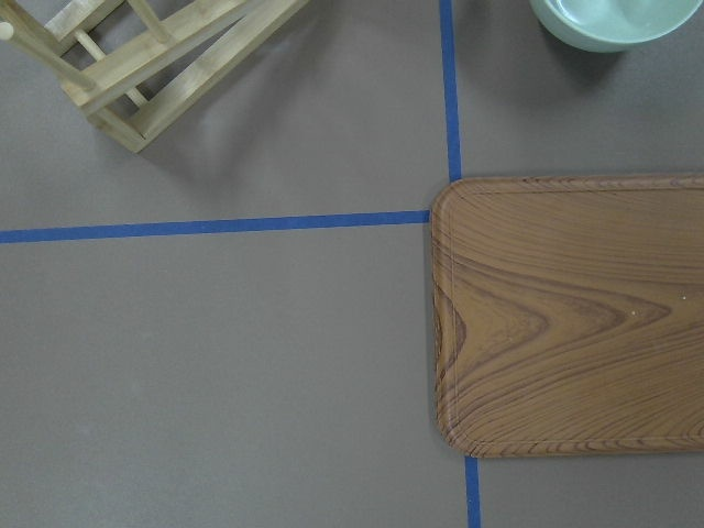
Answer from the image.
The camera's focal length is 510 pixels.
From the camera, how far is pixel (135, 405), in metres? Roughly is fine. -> That's 0.40 metres.
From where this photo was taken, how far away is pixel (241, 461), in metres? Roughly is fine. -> It's roughly 0.40 metres from the lens.
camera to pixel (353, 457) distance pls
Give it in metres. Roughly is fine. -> 0.40 metres.
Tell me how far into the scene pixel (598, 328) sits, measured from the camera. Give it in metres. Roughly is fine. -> Roughly 0.39 metres.
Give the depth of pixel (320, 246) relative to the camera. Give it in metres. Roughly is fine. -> 0.41 metres from the camera.
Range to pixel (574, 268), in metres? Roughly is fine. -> Looks like 0.40 metres.
